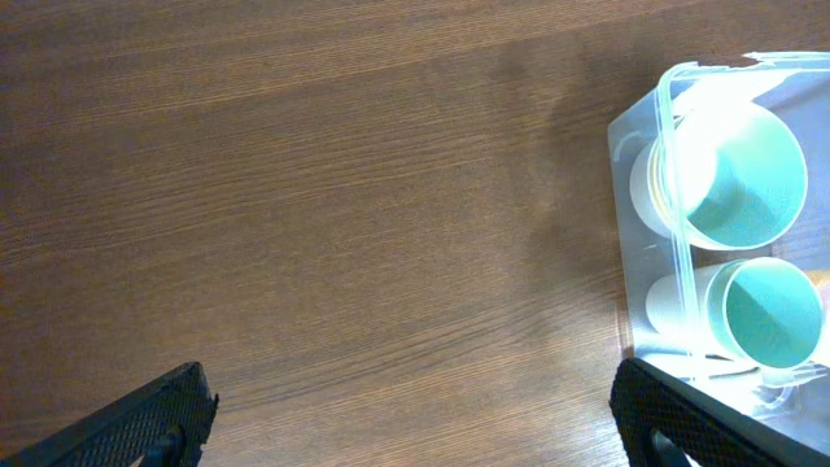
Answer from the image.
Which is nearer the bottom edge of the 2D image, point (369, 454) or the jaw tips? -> point (369, 454)
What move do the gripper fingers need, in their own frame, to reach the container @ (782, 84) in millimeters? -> right 298 mm, up 32 mm and forward 289 mm
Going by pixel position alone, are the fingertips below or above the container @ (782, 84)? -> below
